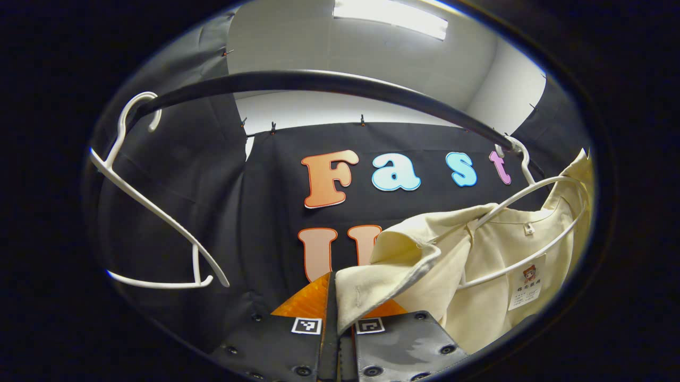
Of the point at (224, 296) and the point at (373, 140), the more remote from the camera is the point at (373, 140).
Between the point at (400, 165) and the point at (260, 285), the more distant from the lens is the point at (400, 165).
The point at (213, 118) is at a depth of 19.9 inches.
The vector from the point at (262, 220) to the point at (260, 285) has a length of 13.1 inches.
The point at (262, 220) lies at roughly 28.2 inches from the camera.
The point at (427, 182) appears at a camera distance of 27.8 inches.
As the crow flies, the point at (224, 296) to the point at (400, 165) is 38.9 inches.
